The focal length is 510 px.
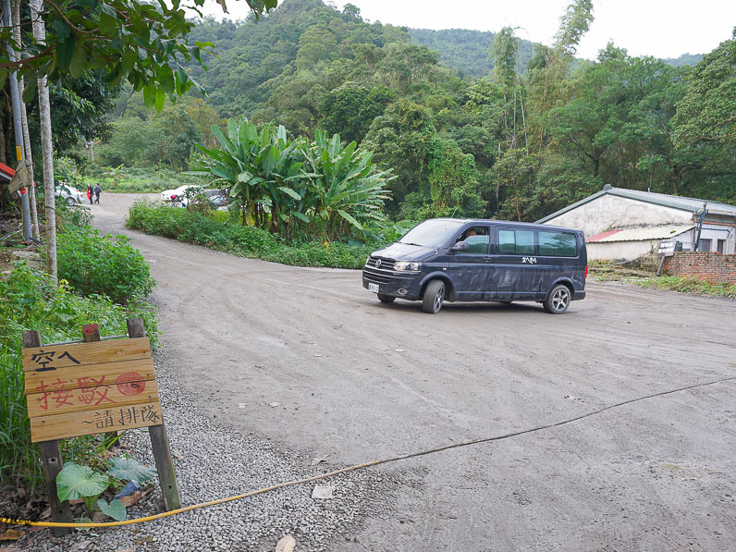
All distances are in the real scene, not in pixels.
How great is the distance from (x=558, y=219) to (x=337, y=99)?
71.5 feet

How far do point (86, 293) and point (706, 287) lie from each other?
61.4ft

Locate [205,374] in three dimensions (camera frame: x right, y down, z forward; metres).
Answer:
(-1.72, 1.06, 5.52)

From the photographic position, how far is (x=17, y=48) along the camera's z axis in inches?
121

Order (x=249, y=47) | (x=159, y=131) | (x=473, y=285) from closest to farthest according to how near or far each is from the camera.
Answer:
(x=473, y=285), (x=159, y=131), (x=249, y=47)

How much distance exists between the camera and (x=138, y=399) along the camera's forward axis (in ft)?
9.75

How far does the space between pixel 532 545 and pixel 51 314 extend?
4.56 metres

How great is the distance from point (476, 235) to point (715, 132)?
25732 mm

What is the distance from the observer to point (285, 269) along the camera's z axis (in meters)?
16.9

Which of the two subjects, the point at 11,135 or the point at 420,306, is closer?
the point at 420,306

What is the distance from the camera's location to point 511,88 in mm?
45400

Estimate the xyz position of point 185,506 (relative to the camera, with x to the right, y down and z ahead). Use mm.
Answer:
(-1059, 1344, 3028)

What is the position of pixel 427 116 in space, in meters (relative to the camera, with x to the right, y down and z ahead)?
(4.68, -12.43, 38.99)

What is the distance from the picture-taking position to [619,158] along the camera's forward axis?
129ft

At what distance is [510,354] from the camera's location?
687 cm

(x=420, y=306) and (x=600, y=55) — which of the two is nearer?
(x=420, y=306)

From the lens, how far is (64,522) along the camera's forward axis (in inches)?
109

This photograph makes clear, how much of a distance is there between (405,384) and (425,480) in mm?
2066

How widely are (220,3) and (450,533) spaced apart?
325cm

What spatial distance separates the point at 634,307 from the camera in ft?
43.1

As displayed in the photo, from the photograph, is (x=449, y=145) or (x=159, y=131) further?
(x=159, y=131)

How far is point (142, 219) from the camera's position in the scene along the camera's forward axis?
22.0 meters

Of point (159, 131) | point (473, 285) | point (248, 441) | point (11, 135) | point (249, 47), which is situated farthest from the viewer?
point (249, 47)
